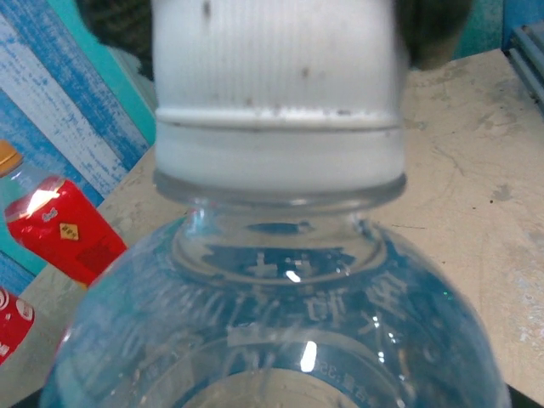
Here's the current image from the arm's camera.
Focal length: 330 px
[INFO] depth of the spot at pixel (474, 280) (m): 0.26
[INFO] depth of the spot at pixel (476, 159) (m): 0.35
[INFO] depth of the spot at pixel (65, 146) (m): 0.62
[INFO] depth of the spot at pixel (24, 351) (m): 0.24
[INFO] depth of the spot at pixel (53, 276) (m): 0.51
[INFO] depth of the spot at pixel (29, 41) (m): 0.58
